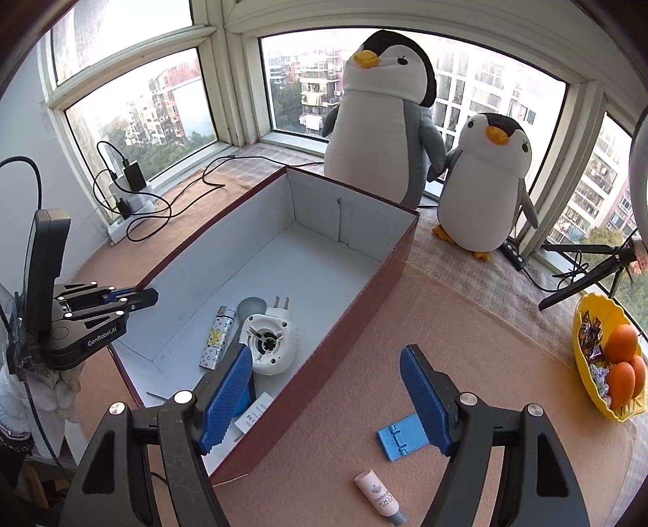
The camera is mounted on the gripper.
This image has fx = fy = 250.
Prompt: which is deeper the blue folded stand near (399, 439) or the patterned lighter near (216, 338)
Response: The patterned lighter.

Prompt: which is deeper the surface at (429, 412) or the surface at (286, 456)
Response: The surface at (286, 456).

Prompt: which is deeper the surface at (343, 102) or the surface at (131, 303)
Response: The surface at (343, 102).

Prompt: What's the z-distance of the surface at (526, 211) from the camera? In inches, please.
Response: About 10.1 inches.

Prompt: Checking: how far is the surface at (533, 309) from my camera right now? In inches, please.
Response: About 11.1 inches.

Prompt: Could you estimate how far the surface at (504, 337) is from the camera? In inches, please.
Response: About 10.3 inches.

